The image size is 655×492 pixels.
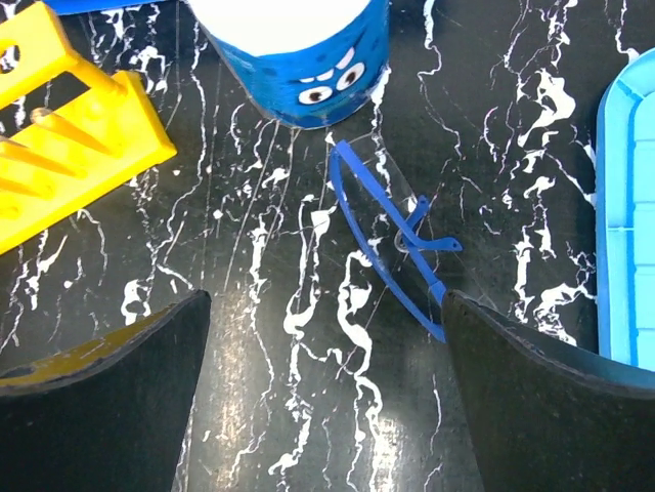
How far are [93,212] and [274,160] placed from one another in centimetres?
15.4

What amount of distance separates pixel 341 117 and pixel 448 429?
235 millimetres

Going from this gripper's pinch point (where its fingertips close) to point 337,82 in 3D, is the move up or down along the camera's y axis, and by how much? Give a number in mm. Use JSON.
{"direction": "up", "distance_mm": 122}

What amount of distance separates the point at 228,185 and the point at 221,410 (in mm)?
170

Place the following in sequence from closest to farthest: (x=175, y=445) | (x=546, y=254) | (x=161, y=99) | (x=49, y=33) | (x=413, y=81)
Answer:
1. (x=175, y=445)
2. (x=49, y=33)
3. (x=546, y=254)
4. (x=413, y=81)
5. (x=161, y=99)

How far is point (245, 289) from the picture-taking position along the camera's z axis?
302mm

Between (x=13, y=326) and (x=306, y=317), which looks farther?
(x=13, y=326)

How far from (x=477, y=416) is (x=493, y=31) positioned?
28.7 centimetres

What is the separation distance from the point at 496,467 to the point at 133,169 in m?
0.31

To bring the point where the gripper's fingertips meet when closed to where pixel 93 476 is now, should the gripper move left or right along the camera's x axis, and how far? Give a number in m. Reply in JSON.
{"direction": "left", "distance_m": 0.044}

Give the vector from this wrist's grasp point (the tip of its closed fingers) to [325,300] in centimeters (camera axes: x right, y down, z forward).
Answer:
(-0.2, 1.7, 14.5)

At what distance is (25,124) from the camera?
0.33m

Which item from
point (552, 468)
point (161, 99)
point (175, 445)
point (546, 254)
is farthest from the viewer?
point (161, 99)

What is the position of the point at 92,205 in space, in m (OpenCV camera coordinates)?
(-0.193, -0.036, 0.322)

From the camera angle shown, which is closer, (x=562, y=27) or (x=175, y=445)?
(x=175, y=445)

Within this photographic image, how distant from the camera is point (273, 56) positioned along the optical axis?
0.670ft

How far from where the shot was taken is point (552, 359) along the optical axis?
0.08 meters

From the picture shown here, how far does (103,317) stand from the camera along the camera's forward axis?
314 mm

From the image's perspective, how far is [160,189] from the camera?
31.6 cm

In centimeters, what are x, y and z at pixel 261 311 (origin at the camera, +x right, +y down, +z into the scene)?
(-5.2, 4.5, 29.9)

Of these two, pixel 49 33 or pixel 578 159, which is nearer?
pixel 49 33

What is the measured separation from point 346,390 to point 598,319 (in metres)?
0.18

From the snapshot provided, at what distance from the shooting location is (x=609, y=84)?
28.0 centimetres

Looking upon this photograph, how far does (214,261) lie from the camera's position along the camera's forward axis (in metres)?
0.31

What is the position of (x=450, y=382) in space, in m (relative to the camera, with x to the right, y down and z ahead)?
(0.083, 0.092, 0.279)

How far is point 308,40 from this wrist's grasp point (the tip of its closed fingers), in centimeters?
13.4

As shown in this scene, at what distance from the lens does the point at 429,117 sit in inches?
11.59
